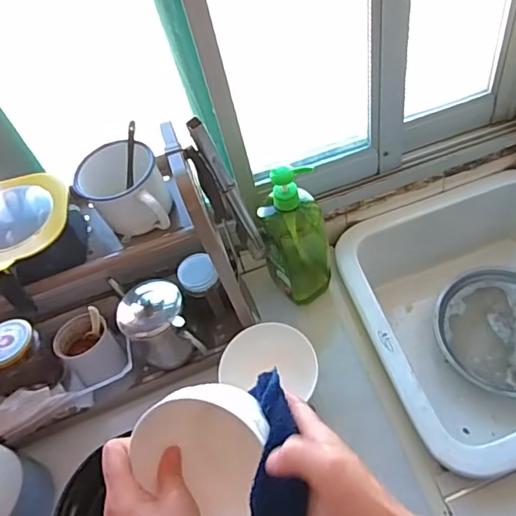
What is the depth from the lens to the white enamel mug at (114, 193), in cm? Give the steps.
Edges: (102, 145), (143, 235)
Physical span across the view ≈ 11.0 cm
Span in the image = √((143 - 102)² + (235 - 145)²) = 99 px
Focal length ≈ 500 px
Distance = focal length · physical span / span in the image = 500 · 11.0 / 99 = 55.6 cm
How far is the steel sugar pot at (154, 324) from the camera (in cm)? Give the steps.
Edges: (160, 279), (160, 369)
Physical span across the view ≈ 13.7 cm
Span in the image = 369 - 279 = 90 px
Distance = focal length · physical span / span in the image = 500 · 13.7 / 90 = 76.1 cm
